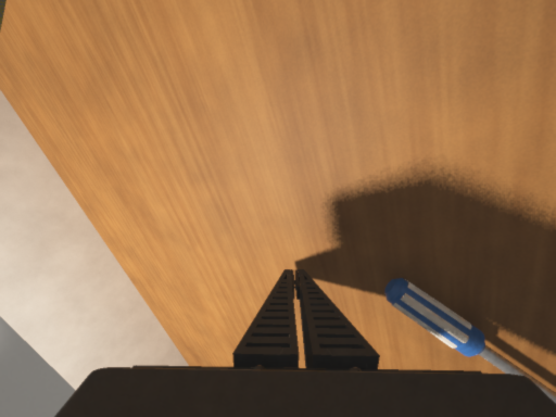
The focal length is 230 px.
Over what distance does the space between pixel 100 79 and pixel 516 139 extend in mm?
258

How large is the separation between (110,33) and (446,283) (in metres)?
0.253

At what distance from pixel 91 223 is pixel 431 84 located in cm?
47.8

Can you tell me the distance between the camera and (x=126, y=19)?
139 mm

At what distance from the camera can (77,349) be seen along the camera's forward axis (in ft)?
1.179

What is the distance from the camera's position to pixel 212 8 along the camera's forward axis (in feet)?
0.357

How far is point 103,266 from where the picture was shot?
1.283 feet

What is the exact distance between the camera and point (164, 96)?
0.502 feet

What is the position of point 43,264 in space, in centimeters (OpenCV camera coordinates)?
(-34.4, 8.2, 33.3)

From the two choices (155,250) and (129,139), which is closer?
(129,139)

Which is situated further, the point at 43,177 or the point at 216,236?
the point at 43,177

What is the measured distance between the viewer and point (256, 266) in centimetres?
19.1

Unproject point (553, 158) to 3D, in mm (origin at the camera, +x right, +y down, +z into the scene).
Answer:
(91, -17, 75)

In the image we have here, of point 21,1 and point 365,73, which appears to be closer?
point 365,73

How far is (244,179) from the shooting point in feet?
0.495

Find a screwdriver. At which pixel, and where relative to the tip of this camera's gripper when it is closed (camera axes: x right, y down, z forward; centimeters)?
(449, 327), offset (7.0, 0.9, -5.3)

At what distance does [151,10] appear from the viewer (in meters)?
0.127

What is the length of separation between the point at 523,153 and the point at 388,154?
42 mm
